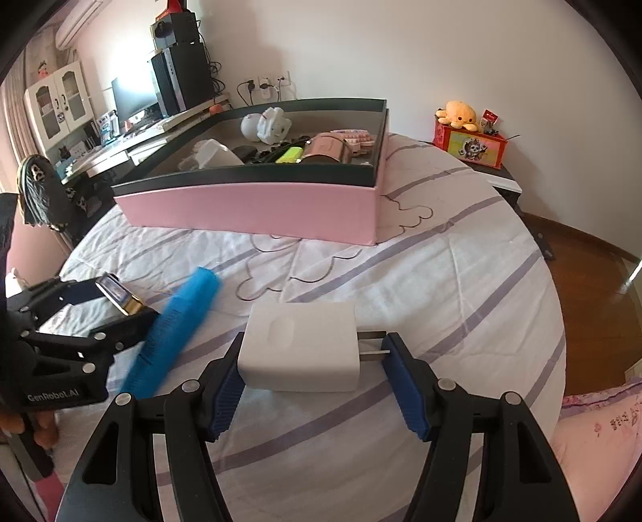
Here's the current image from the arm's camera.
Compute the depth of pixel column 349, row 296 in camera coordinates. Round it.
About 6 inches
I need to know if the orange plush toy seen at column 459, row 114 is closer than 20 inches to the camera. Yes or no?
No
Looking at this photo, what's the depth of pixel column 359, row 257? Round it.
About 6 inches
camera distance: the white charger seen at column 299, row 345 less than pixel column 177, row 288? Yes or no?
Yes
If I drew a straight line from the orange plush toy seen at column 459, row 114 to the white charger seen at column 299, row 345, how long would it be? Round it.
About 45 inches
